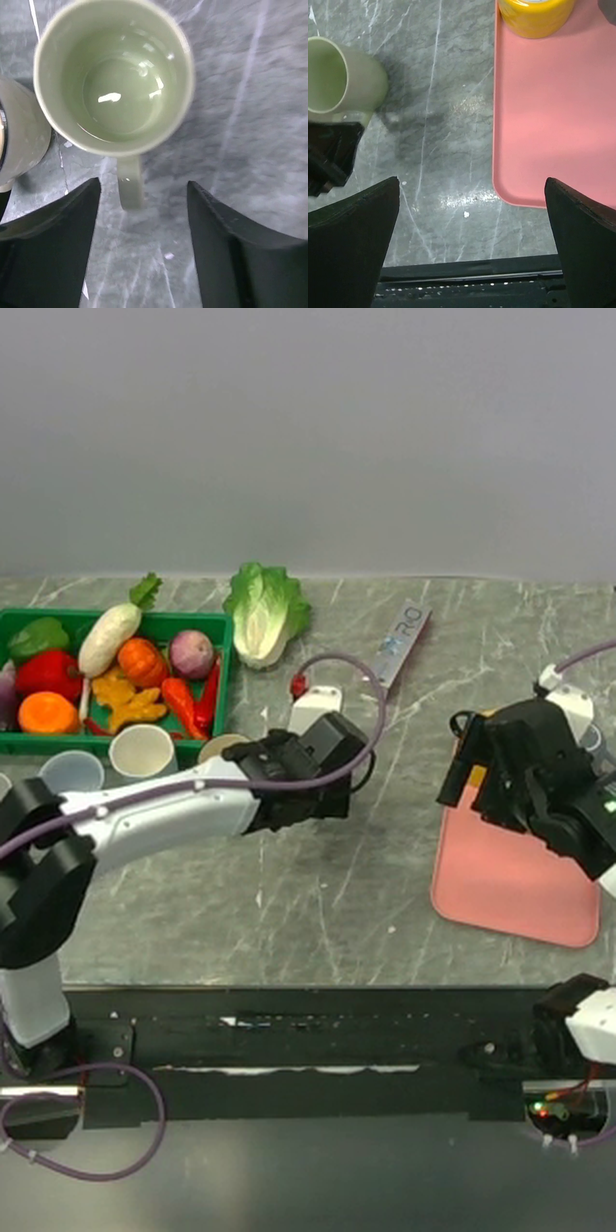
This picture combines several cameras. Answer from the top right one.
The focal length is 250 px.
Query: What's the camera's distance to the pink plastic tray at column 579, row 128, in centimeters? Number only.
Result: 30.2
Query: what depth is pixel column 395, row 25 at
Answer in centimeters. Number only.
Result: 36.2
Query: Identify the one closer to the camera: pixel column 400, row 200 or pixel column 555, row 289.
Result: pixel column 555, row 289
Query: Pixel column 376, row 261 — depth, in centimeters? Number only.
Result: 12.0
